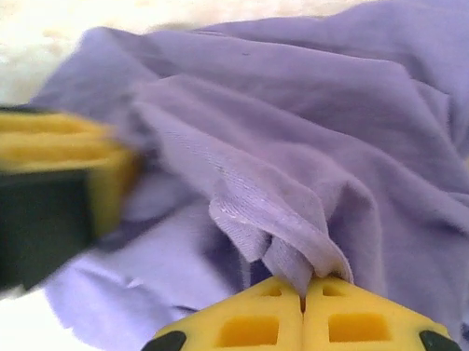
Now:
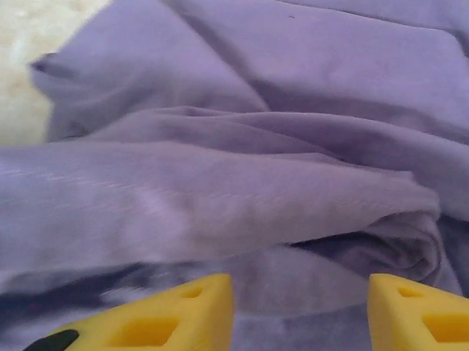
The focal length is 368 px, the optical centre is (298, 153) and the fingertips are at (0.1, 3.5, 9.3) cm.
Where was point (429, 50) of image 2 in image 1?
[378, 82]
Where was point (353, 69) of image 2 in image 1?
[306, 104]
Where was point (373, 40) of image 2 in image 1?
[325, 74]
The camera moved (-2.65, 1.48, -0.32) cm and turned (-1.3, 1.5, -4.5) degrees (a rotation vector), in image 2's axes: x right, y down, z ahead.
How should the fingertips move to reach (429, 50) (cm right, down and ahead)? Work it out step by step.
In image 1: (378, 82)
Lens distortion: small
Corrected for the turn = (378, 82) rotated by (1.3, -1.5, 4.5) degrees = (374, 80)
Parallax in x = 374 − 429 = -55 px
Pixels from centre = 374 − 298 = 76 px
Depth = (focal length × move right − pixels from centre × move ahead) ÷ parallax = (368 × (-2.65) − 76 × (-0.32)) ÷ (-55) = (-975.2 − (-24.32)) ÷ (-55) = -950.88 ÷ (-55) = 17.3 cm
Right of the camera = (x − centre x) × depth ÷ focal length = (429 − 298) × 17.3 ÷ 368 = 6.2 cm
Down from the camera = (y − centre y) × depth ÷ focal length = (50 − 153) × 17.3 ÷ 368 = -4.8 cm
Offset = (right, down, depth) − fingertips = (6.2, -4.8, 17.3) − (0.1, 3.5, 9.3) = (6.1, -8.3, 8.0) cm
Between the fingers? no
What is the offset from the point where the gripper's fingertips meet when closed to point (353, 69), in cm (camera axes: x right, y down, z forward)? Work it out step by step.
In image 1: (306, 104)
Lens distortion: small
Corrected for the turn = (306, 104) rotated by (1.3, -1.5, 4.5) degrees = (301, 96)
Parallax in x = 301 − 353 = -52 px
Pixels from centre = 301 − 298 = 3 px
Depth = (focal length × move right − pixels from centre × move ahead) ÷ parallax = (368 × (-2.65) − 3 × (-0.32)) ÷ (-52) = (-975.2 − (-0.96)) ÷ (-52) = -974.24 ÷ (-52) = 18.7 cm
Right of the camera = (x − centre x) × depth ÷ focal length = (353 − 298) × 18.7 ÷ 368 = 2.8 cm
Down from the camera = (y − centre y) × depth ÷ focal length = (69 − 153) × 18.7 ÷ 368 = -4.3 cm
Offset = (right, down, depth) − fingertips = (2.8, -4.3, 18.7) − (0.1, 3.5, 9.3) = (2.7, -7.8, 9.4) cm
Between the fingers? no
